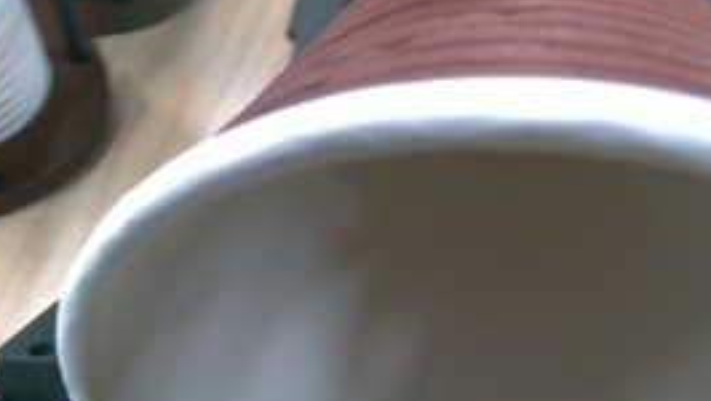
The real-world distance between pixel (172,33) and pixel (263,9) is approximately 4.6 cm.
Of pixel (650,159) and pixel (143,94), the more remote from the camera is pixel (143,94).
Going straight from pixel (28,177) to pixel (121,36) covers 8.7 cm.
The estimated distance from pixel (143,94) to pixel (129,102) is 0.7 cm.
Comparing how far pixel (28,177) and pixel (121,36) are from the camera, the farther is pixel (121,36).
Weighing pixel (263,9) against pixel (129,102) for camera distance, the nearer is pixel (129,102).
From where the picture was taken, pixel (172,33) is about 27.8 cm away.
